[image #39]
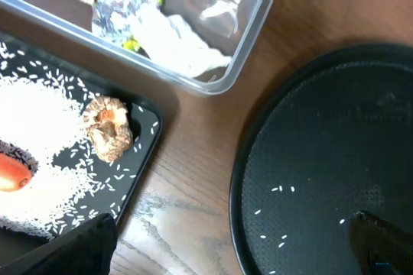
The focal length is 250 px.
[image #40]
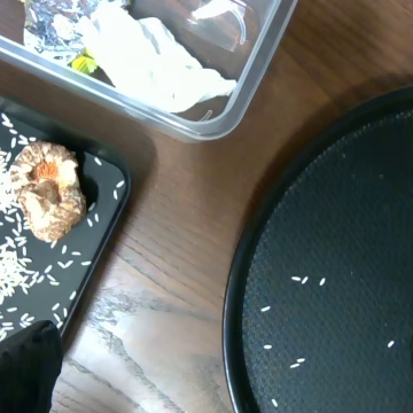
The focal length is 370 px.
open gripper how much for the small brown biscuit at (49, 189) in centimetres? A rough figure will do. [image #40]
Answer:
4
